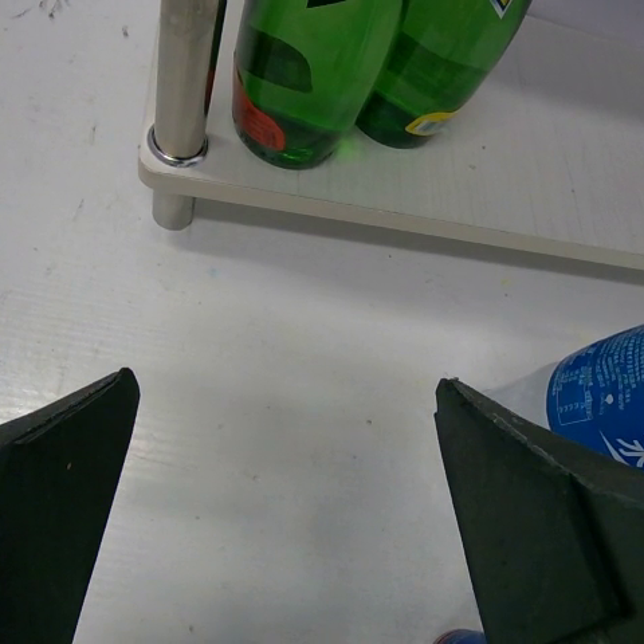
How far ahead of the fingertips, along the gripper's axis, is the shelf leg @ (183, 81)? Around 0.139 metres.
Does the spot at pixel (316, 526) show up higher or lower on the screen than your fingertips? Lower.
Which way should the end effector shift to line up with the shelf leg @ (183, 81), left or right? Left.
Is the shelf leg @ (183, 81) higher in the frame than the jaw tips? Yes.
